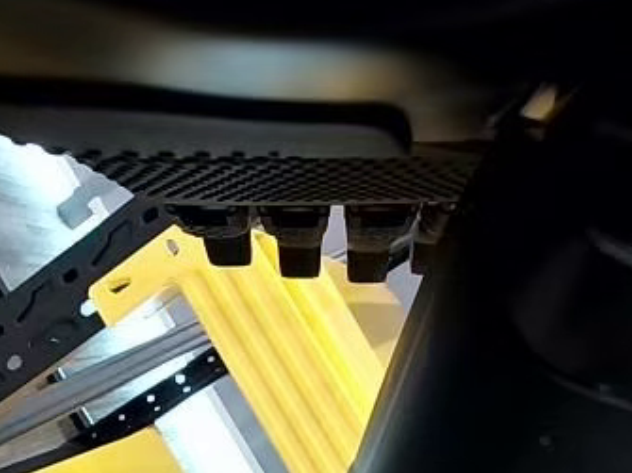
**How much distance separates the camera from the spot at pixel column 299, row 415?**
28.1 centimeters.

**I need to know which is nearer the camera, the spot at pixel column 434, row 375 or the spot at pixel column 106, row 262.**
The spot at pixel column 434, row 375.

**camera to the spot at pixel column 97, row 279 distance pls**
31.3 centimeters.

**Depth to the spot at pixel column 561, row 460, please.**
5.5 centimeters.

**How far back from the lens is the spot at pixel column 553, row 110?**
5.4 centimeters.

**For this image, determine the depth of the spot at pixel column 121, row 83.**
5.2 centimeters.

